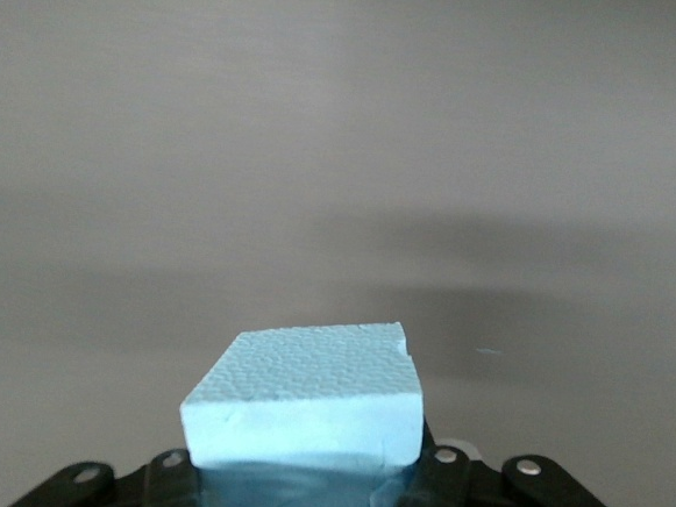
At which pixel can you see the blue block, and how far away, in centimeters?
[307, 401], 10.4 centimeters

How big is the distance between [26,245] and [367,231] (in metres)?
0.26

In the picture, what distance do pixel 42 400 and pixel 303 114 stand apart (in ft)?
1.05

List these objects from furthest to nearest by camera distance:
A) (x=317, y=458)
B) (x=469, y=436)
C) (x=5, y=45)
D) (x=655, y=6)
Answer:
(x=469, y=436) → (x=5, y=45) → (x=655, y=6) → (x=317, y=458)

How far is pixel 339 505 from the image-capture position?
0.11 metres

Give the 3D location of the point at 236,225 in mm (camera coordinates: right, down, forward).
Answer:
(-74, -21, 332)

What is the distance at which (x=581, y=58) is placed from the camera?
290 mm

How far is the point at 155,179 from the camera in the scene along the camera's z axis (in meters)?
0.33

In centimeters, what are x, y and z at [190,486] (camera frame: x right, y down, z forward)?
(-3.3, 5.2, 10.0)

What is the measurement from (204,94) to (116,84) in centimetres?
6.0

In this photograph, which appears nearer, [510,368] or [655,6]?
[655,6]

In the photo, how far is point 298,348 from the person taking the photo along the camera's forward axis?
140 mm

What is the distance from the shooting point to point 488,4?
286mm

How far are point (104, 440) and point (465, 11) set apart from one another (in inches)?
17.09

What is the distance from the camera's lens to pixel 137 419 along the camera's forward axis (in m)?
0.38

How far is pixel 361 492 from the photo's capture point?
107 millimetres

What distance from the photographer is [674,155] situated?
0.985 feet

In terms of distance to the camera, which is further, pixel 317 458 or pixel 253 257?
pixel 253 257
